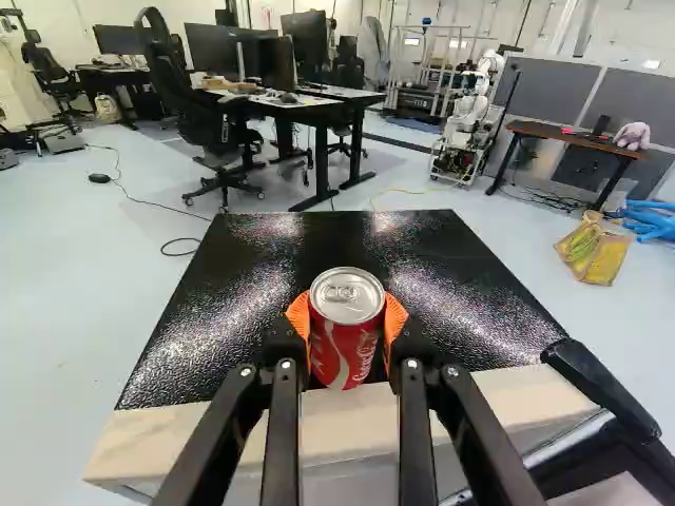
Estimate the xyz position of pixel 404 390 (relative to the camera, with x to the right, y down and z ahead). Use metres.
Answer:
(0.026, 0.058, 0.114)

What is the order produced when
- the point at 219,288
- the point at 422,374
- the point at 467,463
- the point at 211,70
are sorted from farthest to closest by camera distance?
the point at 211,70, the point at 219,288, the point at 422,374, the point at 467,463

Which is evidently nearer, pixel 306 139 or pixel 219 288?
pixel 219 288

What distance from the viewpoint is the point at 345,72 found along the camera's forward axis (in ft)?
8.21

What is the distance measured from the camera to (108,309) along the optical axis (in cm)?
122.4

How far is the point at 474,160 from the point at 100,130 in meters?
5.24

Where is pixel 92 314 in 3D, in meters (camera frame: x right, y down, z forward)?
(-1.235, 0.248, 1.194)

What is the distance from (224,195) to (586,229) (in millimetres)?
2725

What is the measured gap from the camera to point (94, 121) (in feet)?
13.45

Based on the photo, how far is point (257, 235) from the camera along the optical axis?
1.384 ft

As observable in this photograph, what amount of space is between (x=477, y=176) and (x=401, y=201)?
3.385ft

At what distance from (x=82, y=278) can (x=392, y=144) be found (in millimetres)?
3926

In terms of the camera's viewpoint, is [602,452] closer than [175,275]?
Yes

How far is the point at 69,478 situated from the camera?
0.72 m

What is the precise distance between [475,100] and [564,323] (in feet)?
6.84

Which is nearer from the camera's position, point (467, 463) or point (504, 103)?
point (467, 463)

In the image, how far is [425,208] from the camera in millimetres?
2329

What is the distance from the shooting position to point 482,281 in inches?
14.01

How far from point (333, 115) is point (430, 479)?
2.03 meters

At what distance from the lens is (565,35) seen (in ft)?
8.40

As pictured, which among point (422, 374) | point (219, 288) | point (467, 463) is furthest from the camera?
point (219, 288)

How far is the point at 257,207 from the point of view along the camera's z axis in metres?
2.15

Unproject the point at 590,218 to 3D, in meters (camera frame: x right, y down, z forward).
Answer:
(1.749, -0.323, 1.782)
